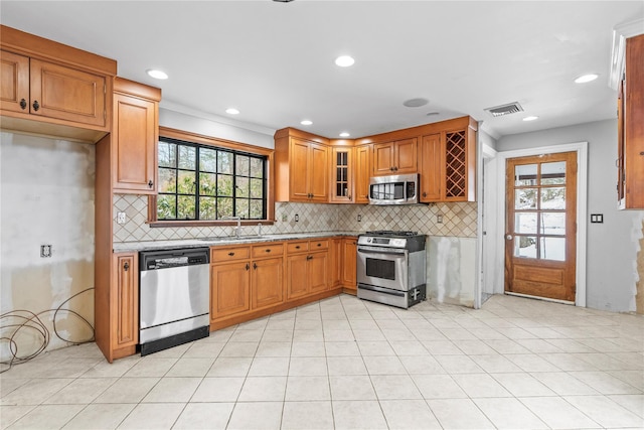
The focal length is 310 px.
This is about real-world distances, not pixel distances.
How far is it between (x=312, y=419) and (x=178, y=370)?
1.23 m

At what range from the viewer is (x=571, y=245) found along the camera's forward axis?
432 centimetres

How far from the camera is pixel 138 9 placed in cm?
190

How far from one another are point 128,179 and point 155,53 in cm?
111

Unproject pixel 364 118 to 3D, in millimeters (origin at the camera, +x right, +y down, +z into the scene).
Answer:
(545, -1231, 4008)

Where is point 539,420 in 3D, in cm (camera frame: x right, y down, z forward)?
(131, 123, 188)

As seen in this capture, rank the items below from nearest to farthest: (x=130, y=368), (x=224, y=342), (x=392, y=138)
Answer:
(x=130, y=368) → (x=224, y=342) → (x=392, y=138)

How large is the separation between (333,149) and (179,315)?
10.7ft

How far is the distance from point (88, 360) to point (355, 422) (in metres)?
2.30

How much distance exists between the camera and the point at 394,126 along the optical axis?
4.38 m

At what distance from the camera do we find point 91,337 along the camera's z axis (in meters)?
3.02

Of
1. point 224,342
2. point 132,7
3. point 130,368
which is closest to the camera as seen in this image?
point 132,7

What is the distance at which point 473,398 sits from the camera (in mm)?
2115

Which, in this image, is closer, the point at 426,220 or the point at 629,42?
the point at 629,42

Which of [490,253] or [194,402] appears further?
[490,253]

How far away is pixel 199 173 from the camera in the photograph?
3.85 m

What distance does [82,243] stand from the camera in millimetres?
2953

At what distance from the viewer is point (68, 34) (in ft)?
7.16

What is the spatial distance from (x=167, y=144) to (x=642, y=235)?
5.75m

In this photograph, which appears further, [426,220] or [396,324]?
[426,220]

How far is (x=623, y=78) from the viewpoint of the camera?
87.0 inches

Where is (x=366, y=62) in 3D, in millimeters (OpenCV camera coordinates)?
(361, -1224, 2533)

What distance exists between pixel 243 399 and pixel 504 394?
1783 mm
